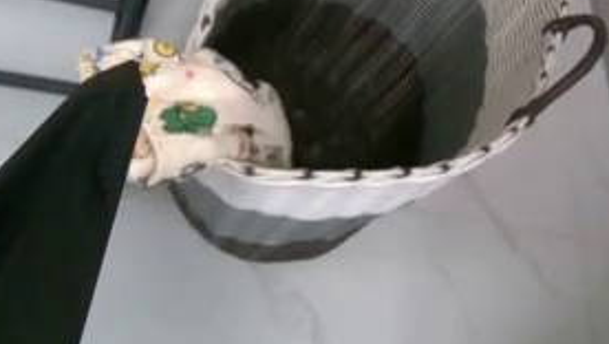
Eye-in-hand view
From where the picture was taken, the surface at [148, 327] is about 91.4 centimeters away.
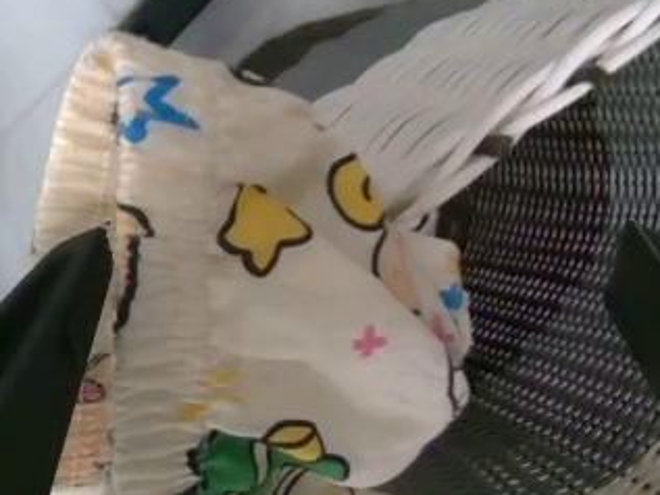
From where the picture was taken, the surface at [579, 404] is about 50.3 centimeters away.
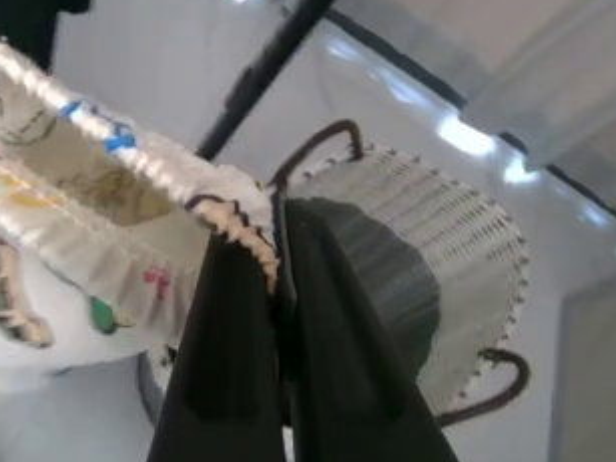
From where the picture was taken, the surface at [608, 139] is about 158.7 centimeters away.
